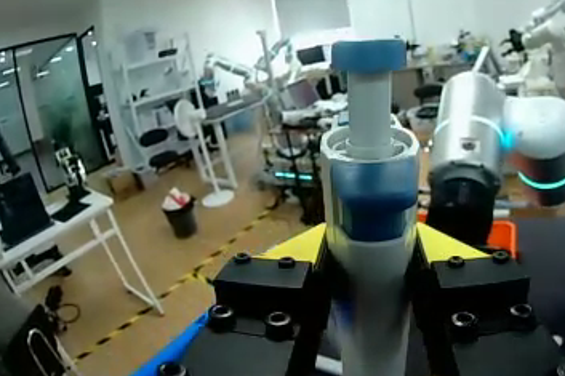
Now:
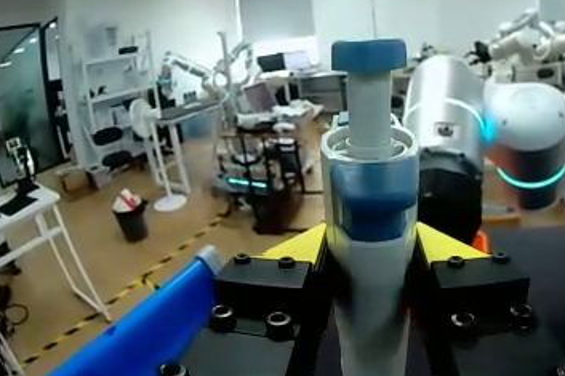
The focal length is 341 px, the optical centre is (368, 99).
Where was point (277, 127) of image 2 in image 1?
[321, 122]
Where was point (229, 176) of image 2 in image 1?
[275, 170]
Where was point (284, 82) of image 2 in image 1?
[324, 74]
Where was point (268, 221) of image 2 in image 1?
[314, 212]
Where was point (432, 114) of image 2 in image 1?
[459, 129]
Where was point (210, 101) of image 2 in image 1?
[253, 98]
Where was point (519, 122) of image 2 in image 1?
[532, 134]
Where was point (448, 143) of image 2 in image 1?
[471, 156]
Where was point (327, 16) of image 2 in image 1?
[362, 7]
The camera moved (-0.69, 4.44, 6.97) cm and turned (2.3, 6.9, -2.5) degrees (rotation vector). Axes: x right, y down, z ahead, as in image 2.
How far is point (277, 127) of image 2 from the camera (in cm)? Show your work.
Match in image 1: (321, 122)
Lens distortion: small
With the camera's turn undone = (321, 122) rotated by (-2.3, -6.9, 2.5) degrees = (277, 133)
Parallax in y = 133 − 127 = 6 px, too small to triangulate
Estimated depth ≈ 196.9 cm
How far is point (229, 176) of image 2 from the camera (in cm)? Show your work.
Match in image 1: (275, 170)
Lens distortion: too large to triangulate
Estimated depth ≈ 273.9 cm
